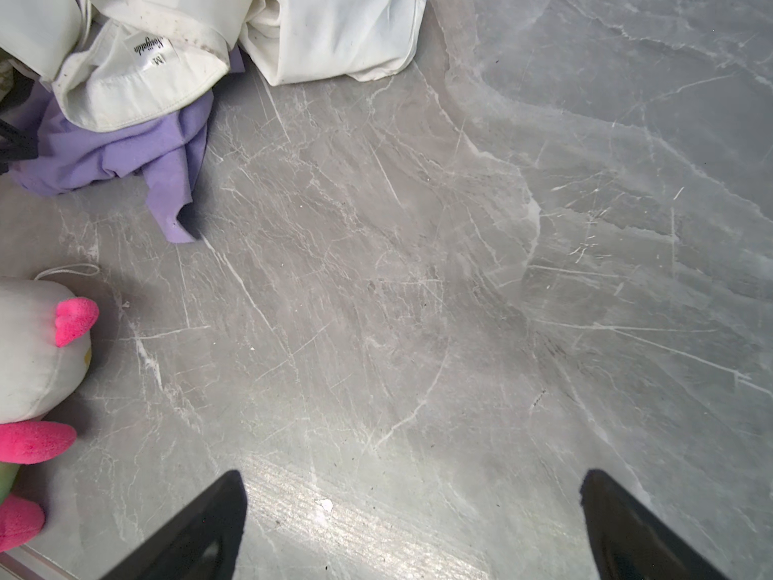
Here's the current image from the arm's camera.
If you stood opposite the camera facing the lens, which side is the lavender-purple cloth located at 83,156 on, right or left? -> right
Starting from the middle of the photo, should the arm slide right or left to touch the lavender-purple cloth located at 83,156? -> left
